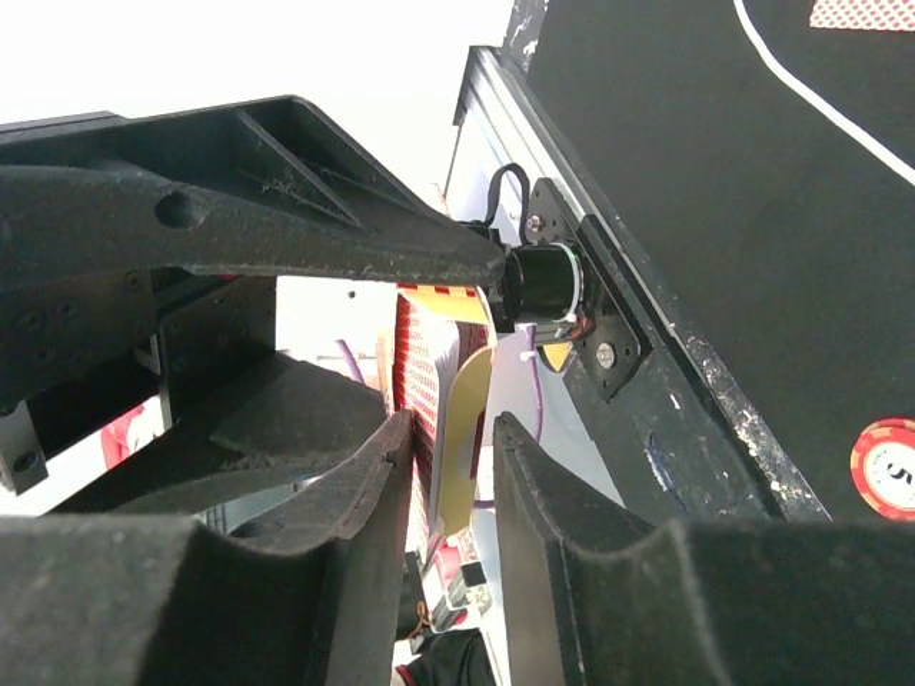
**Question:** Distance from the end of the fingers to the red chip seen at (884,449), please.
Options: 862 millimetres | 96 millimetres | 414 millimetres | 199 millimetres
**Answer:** 199 millimetres

